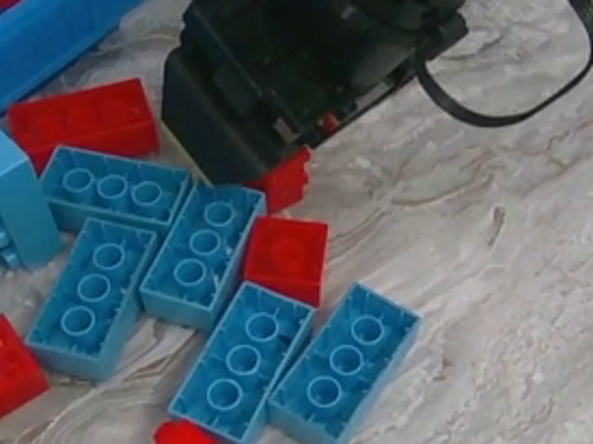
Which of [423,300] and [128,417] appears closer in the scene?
[128,417]

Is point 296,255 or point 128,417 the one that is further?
point 296,255

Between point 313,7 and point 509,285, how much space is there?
0.157 meters

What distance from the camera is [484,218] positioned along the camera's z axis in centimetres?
39.4

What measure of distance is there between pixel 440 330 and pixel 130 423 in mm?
134

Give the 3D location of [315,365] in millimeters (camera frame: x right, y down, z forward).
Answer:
(8, 56, 328)

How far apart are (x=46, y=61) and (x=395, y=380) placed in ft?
0.744

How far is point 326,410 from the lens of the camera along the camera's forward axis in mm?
314

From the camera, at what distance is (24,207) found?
1.142ft

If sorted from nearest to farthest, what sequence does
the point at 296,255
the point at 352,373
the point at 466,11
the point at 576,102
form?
the point at 352,373 → the point at 296,255 → the point at 576,102 → the point at 466,11

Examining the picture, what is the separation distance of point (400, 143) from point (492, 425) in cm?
15.3

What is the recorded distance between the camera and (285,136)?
0.310 meters

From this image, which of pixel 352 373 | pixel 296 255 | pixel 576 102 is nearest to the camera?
pixel 352 373

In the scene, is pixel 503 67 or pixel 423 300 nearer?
pixel 423 300

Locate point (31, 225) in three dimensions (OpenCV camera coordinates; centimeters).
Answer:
(-11.0, 0.2, 35.8)

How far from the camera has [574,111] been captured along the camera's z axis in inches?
17.16

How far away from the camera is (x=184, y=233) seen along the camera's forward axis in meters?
0.365

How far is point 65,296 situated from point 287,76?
129 mm

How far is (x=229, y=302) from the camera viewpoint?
358mm

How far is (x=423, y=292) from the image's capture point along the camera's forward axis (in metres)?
0.370

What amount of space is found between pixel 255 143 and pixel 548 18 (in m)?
0.231

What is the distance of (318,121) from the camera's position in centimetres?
31.2

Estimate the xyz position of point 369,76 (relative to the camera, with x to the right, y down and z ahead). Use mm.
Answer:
(27, -53, 313)
